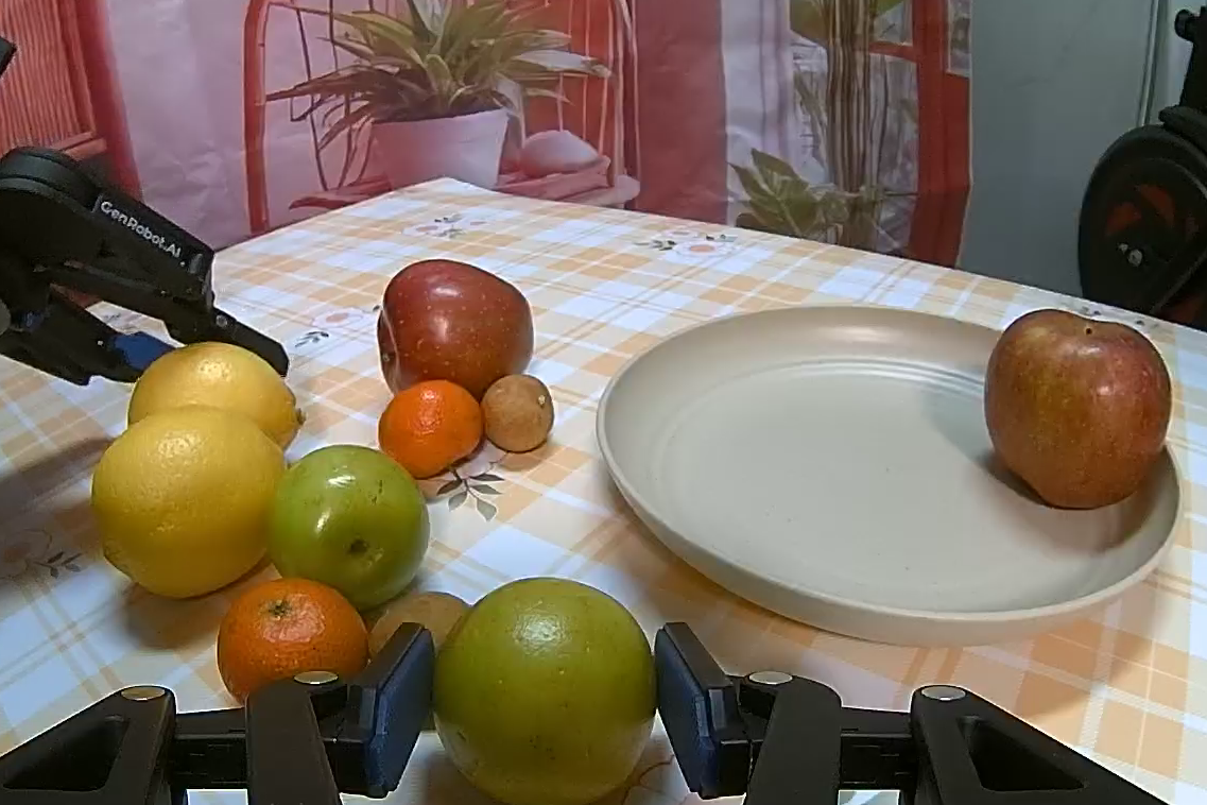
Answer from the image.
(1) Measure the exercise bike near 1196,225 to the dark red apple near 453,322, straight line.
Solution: 48.5 inches
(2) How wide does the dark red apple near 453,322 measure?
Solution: 2.3 inches
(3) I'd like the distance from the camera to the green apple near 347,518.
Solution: 7.8 inches
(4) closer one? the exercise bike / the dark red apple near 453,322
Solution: the dark red apple
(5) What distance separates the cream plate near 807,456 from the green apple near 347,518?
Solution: 6.0 inches
